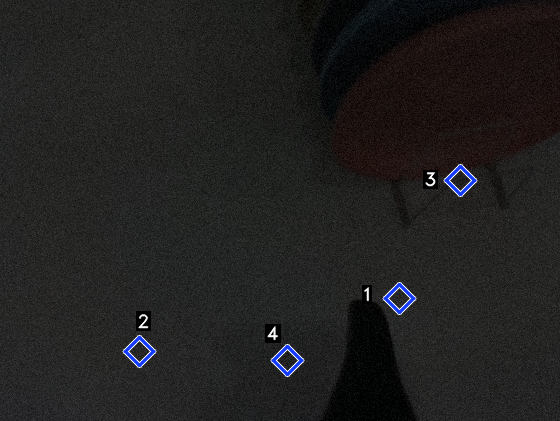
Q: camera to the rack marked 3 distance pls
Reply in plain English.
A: Around 470 mm.
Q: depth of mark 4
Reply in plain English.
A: Around 440 mm.
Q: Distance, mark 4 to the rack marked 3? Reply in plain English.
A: Roughly 215 mm in a straight line.
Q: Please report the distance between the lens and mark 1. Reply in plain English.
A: 448 mm.
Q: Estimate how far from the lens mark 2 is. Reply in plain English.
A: Around 448 mm.
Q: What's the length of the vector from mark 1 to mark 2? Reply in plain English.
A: About 221 mm, straight-line.
